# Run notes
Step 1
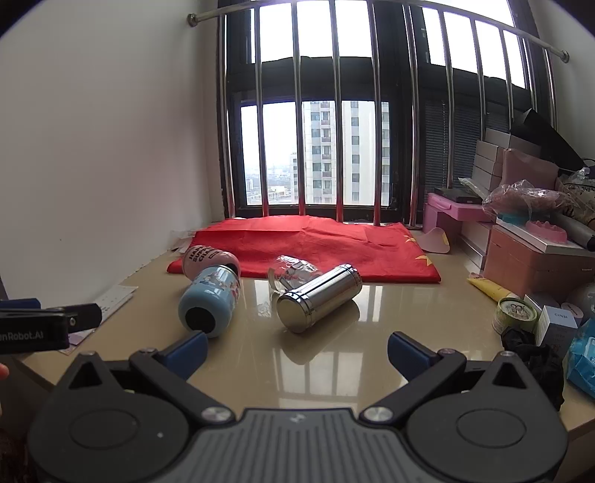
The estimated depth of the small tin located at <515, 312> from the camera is 0.337 m.
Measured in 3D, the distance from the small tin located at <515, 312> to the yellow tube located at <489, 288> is 0.128 m.
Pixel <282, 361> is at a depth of 0.348 m.
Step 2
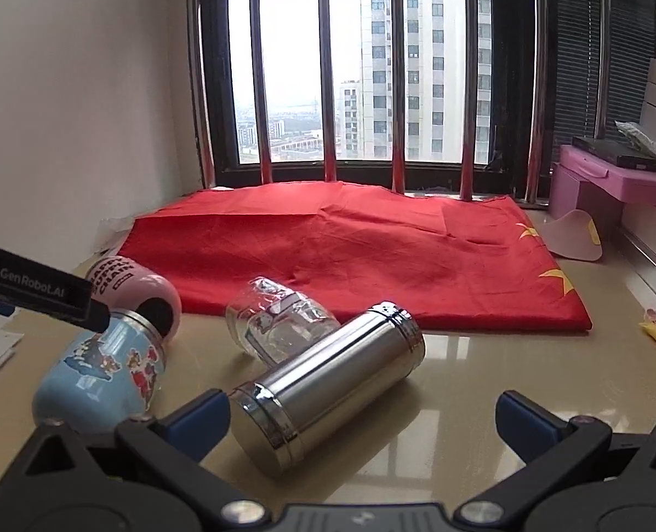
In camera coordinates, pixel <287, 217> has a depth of 0.560 m.
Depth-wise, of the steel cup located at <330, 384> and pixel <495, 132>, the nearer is the steel cup located at <330, 384>.
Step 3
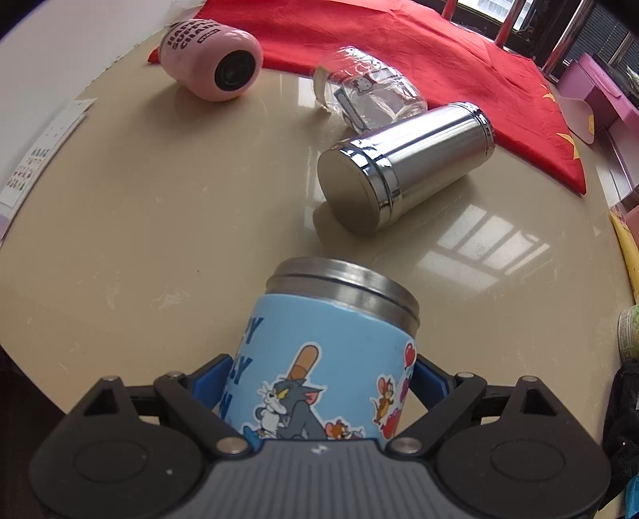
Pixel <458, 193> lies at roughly 0.229 m from the camera.
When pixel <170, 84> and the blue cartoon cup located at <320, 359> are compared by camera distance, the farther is pixel <170, 84>.
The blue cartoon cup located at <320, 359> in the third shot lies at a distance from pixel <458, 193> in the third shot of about 0.210 m.
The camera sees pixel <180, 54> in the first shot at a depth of 0.667 m.
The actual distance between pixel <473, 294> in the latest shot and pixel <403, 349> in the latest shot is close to 0.129 m.
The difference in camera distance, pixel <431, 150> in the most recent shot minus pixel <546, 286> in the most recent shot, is -0.036 m.
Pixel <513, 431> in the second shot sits 0.105 m from the camera.
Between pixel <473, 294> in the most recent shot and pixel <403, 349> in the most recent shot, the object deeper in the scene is pixel <473, 294> in the most recent shot.
